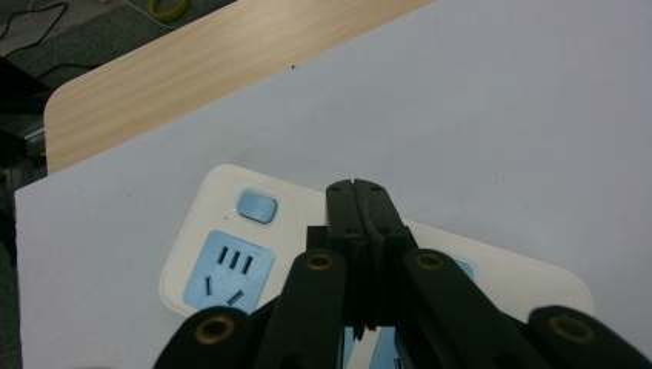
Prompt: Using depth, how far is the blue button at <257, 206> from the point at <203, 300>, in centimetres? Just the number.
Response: 4.6

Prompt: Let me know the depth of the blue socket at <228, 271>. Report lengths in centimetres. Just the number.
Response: 14.3

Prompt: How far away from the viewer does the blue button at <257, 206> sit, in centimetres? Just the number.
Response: 14.8

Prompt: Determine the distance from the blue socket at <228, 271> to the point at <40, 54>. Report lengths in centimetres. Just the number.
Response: 160.6

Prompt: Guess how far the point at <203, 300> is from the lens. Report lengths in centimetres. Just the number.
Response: 14.2

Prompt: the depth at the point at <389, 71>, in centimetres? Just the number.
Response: 19.5

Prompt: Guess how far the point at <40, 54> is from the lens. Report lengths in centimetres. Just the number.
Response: 125.1

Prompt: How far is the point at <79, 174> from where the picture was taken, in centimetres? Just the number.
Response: 21.0

